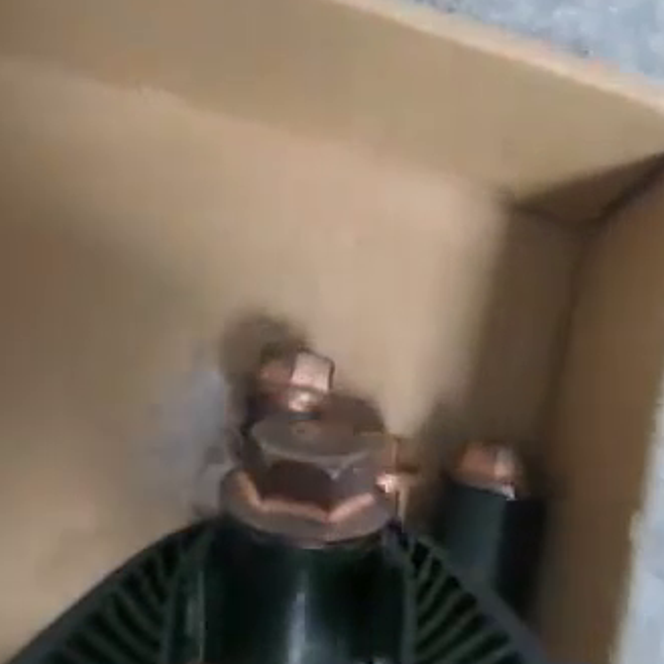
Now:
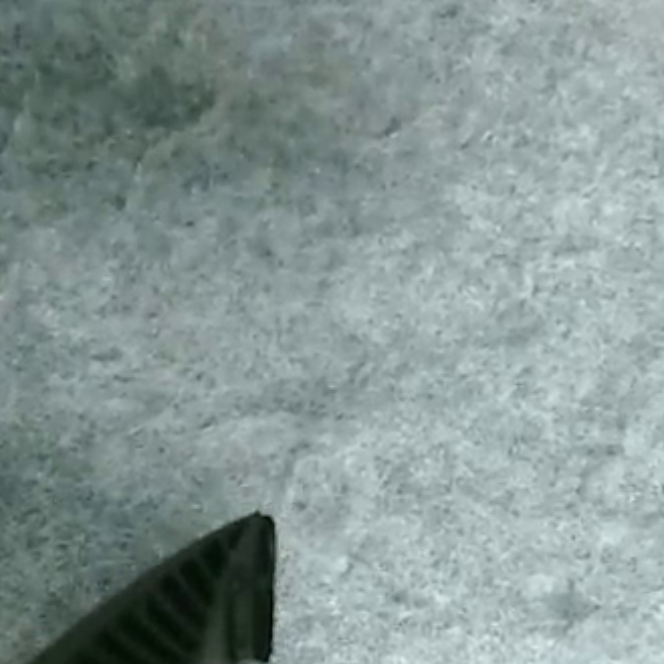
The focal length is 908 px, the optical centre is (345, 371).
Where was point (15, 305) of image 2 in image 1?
out of view
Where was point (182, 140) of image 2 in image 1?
out of view
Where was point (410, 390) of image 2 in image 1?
out of view
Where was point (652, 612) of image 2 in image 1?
out of view
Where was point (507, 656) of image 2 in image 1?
out of view
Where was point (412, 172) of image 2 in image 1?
out of view
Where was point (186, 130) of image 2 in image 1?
out of view
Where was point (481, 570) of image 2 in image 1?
out of view
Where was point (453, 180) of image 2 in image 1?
out of view
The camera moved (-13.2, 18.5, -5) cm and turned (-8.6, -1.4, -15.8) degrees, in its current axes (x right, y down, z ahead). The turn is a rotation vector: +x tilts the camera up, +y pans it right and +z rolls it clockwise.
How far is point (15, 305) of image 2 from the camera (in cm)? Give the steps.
Same point in image 1: out of view, so can't triangulate
Depth by eye ≈ 22.5 cm
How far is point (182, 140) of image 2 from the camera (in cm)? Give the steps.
Same point in image 1: out of view, so can't triangulate
Depth by eye ≈ 22.8 cm
